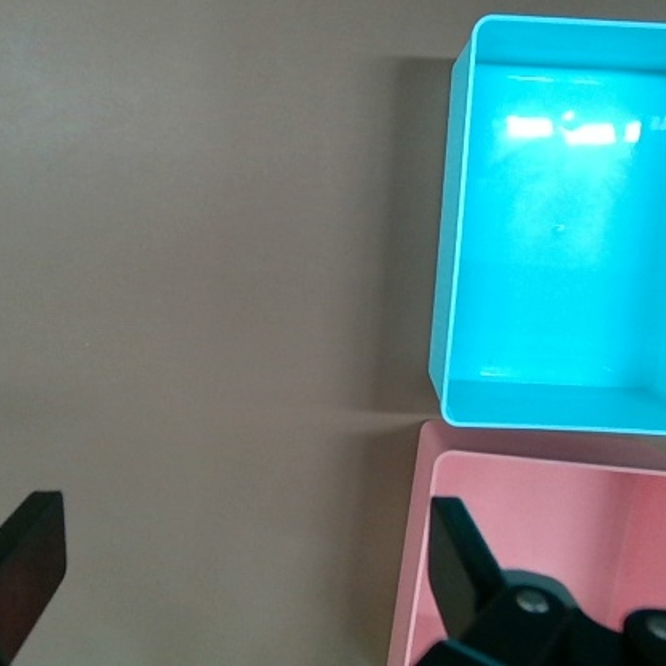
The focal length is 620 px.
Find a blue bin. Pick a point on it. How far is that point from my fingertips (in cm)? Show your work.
Where the fingertips would meet: pixel (252, 509), depth ≈ 16.4 cm
Blue bin: pixel (612, 148), depth ≈ 57.1 cm
Ahead = object depth - fingertip depth = 57.1 - 16.4 = 40.7 cm
Right of the fingertips ≈ 30.6 cm
Down from the fingertips ≈ -18.5 cm
Straight-line distance = sqrt(ahead^2 + right^2 + down^2) = sqrt(40.7^2 + 30.6^2 + (-18.5)^2) = 54.2 cm
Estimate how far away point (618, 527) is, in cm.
61.2
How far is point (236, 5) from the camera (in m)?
0.558
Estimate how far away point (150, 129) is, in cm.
57.4
